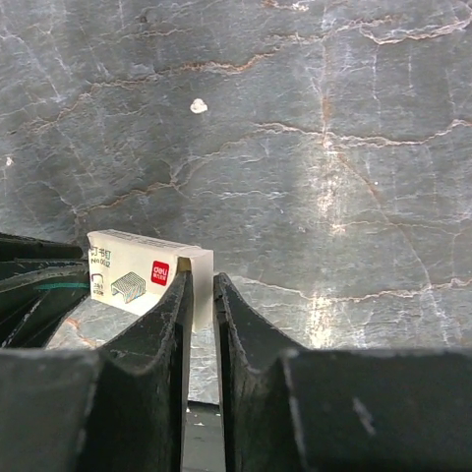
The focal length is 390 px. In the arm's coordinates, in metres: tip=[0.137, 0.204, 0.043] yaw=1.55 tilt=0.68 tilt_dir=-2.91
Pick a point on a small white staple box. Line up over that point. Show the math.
Small white staple box: pixel (140, 272)
Going straight down, the gripper lands at: (201, 282)
Error right in the picture ≈ -0.024 m
Error up in the picture ≈ 0.003 m
Picture right, in the arm's axes = (cos(yaw), sin(yaw)) = (cos(1.55), sin(1.55)) = (0.021, 1.000)
Picture up, in the arm's axes = (-sin(yaw), cos(yaw)) = (-1.000, 0.021)
Move = error right * picture right + error up * picture up = -0.024 * (0.021, 1.000) + 0.003 * (-1.000, 0.021) = (-0.004, -0.024) m
Target = tip + move = (0.137, 0.204) + (-0.004, -0.024) = (0.133, 0.180) m
Length of the move = sqrt((-0.004)^2 + (-0.024)^2) = 0.024 m
Lined up before the move (within 0.02 m)? 0.024 >= 0.02, so no
